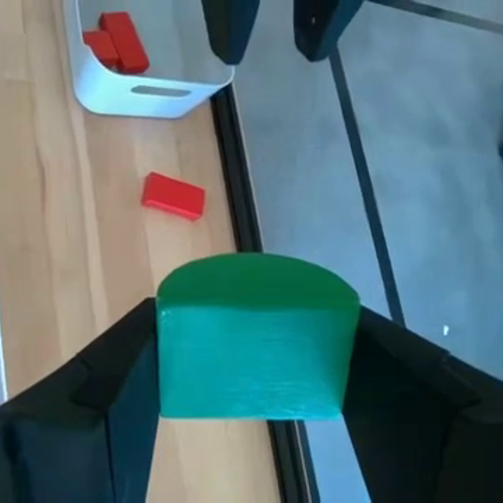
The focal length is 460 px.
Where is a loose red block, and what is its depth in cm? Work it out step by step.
Position in the image: (172, 196)
Edge pixels: (143, 187), (204, 205)
Span in the image = sqrt((204 - 143)**2 + (205 - 187)**2) = 64 px
Physical span ~ 6.5 cm
Depth = focal length * physical span / span in the image = 460 * 6.5 / 64 = 46.7 cm
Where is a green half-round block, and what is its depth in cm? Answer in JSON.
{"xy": [257, 336], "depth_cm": 8.9}
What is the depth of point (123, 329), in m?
0.09
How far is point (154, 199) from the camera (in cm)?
44.0
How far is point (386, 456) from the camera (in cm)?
7.4
